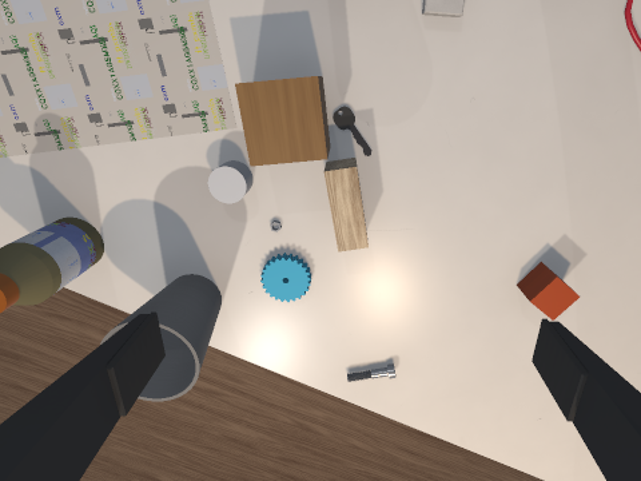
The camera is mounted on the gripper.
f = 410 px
> Camera distance of the bottle at (35, 266)? A rough figure will do.
35 centimetres, roughly.
> Depth to the cup at (187, 319), please. A rough figure will do.
It's 35 centimetres away.
> Check if the spot at (112, 263) is closer to camera than the block at (346, 203). (yes/no)
no
> What's the camera's distance to the gear at (286, 277)? A rough figure will do.
41 centimetres.
> How far back from the lens is the cylinder at (230, 182)? A rough figure will do.
That's 36 centimetres.
> If I drew a straight line from the cylinder at (230, 182) to the gear at (286, 277), how long would it be? A rough figure will do.
Close to 11 centimetres.
